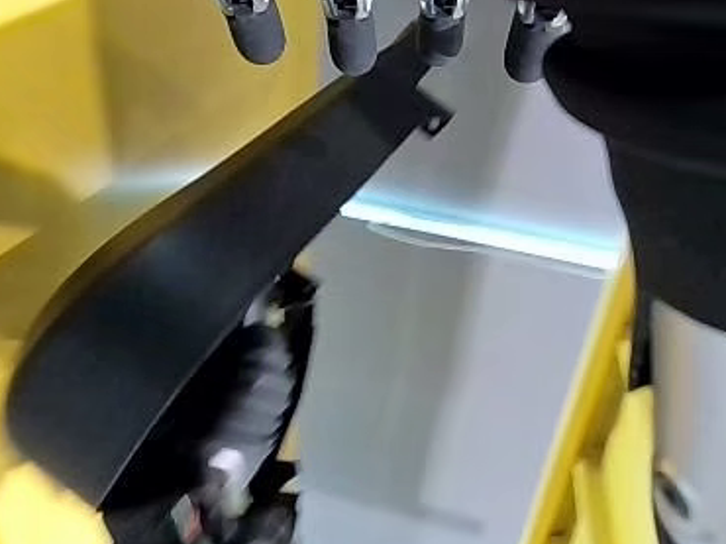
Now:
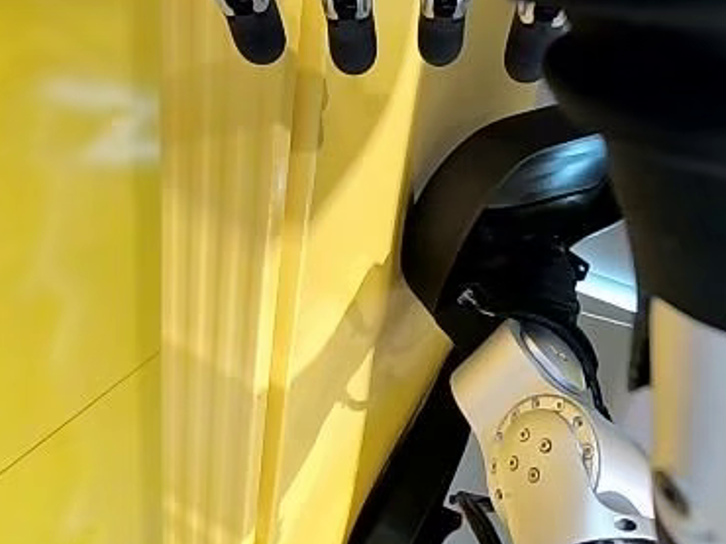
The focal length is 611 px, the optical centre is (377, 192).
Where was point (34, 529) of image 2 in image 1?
out of view
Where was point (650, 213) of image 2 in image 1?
on the gripper
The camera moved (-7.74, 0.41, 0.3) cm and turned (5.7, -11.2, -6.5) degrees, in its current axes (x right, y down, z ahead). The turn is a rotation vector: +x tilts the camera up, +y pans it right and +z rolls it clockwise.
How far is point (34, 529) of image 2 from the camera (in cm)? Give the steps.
In image 1: out of view, so can't triangulate
Depth by eye ≈ 58.0 cm
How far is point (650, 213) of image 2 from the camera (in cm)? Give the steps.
In image 1: it moves with the camera, so can't triangulate
Depth by eye ≈ 6.1 cm
